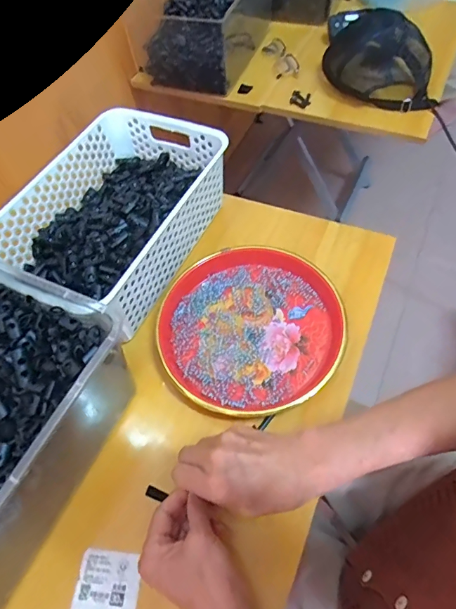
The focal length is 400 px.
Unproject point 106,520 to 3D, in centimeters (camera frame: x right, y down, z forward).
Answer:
(-12.8, 22.7, 43.7)

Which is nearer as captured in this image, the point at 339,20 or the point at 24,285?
the point at 24,285

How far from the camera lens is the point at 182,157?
600mm

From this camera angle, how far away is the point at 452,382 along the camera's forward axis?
33.4 centimetres

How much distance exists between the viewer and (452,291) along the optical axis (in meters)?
1.190

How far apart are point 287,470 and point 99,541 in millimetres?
235

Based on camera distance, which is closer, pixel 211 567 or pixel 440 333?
pixel 211 567

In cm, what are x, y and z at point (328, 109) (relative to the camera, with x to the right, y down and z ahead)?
(18.2, -35.3, 71.3)

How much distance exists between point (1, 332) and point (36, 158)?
0.428 metres

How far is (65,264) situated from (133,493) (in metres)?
0.286

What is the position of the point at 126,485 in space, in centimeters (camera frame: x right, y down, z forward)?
(-11.1, 19.9, 45.6)

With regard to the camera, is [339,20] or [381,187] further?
[381,187]

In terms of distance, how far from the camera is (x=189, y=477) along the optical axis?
33.8 centimetres

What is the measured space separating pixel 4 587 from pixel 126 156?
55.1cm

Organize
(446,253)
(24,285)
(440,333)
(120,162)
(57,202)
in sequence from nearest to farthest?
1. (24,285)
2. (57,202)
3. (120,162)
4. (440,333)
5. (446,253)

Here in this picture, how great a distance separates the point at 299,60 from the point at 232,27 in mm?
156

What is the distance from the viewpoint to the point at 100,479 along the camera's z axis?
446 millimetres

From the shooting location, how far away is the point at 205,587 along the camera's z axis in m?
0.310

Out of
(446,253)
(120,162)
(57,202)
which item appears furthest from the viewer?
(446,253)

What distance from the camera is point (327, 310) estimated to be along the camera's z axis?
0.500 meters

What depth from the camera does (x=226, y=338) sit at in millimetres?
494

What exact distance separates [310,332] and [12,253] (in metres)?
0.392

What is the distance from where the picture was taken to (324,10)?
0.852 metres
